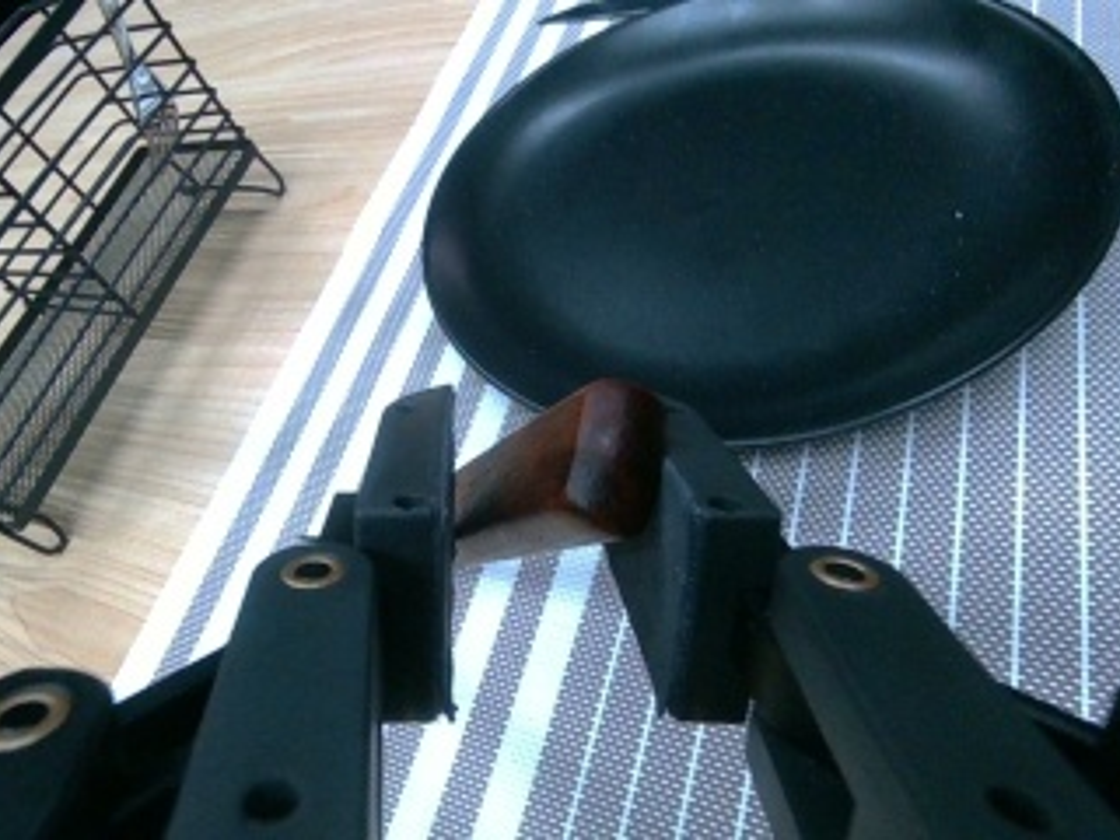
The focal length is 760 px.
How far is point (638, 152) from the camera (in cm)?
29.7
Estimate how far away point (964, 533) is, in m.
0.192
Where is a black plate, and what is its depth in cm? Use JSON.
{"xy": [775, 211], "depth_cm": 25.9}
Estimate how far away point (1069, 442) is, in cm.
19.5
